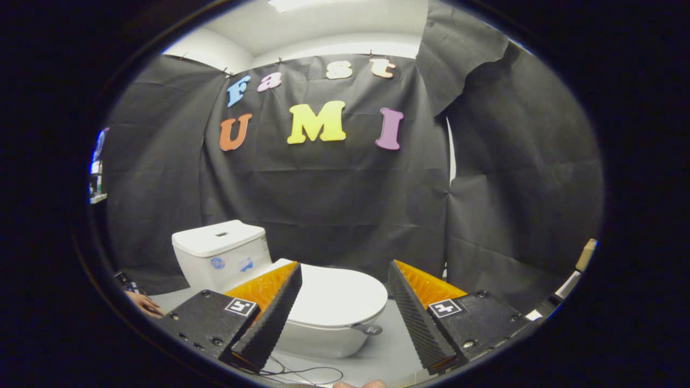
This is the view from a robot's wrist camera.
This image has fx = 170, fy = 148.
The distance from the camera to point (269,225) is 116cm.
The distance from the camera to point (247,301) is 7cm.
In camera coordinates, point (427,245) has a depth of 92cm.
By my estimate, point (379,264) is 110cm from the camera.
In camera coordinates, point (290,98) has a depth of 103cm.
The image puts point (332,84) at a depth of 100cm.
